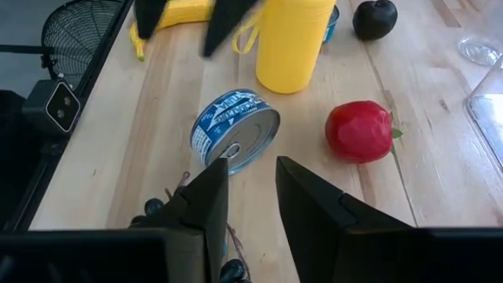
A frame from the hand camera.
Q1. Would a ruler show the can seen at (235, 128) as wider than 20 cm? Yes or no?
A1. No.

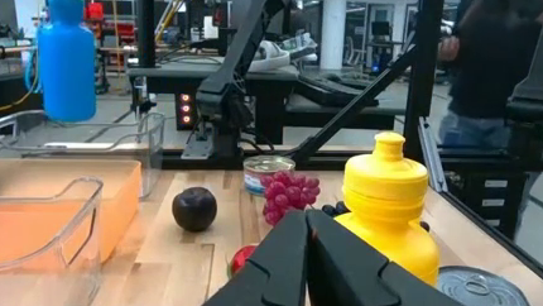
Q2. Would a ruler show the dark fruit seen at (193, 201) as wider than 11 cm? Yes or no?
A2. No.

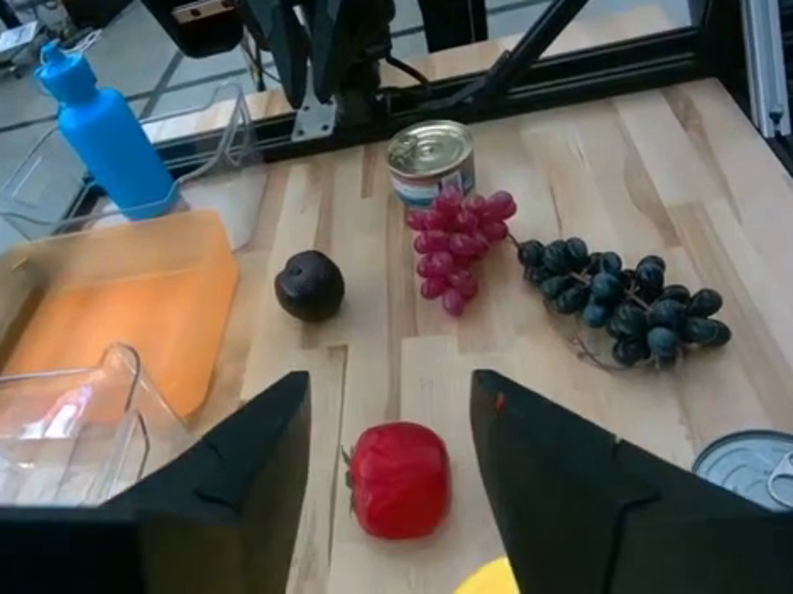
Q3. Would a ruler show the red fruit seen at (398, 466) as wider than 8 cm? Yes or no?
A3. No.

